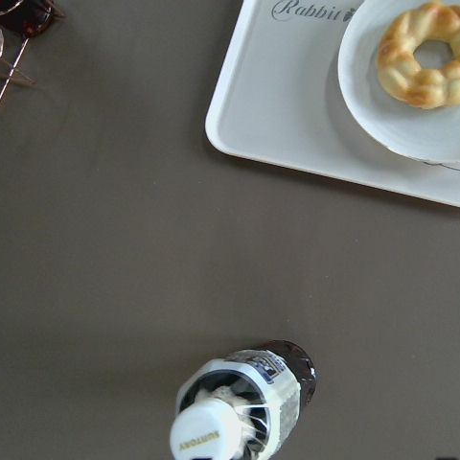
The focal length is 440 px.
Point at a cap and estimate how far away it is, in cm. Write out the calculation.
Location: (207, 430)
Edge pixels: (172, 428), (241, 428)
Size in pixels = 241 - 172 = 69 px
Physical size ≈ 3.8 cm
Depth = focal length * physical size / size in pixels = 440 * 3.8 / 69 = 24.2 cm
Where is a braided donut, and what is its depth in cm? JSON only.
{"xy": [426, 88], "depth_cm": 39.3}
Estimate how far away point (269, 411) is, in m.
0.27
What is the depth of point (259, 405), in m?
0.27
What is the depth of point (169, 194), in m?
0.46
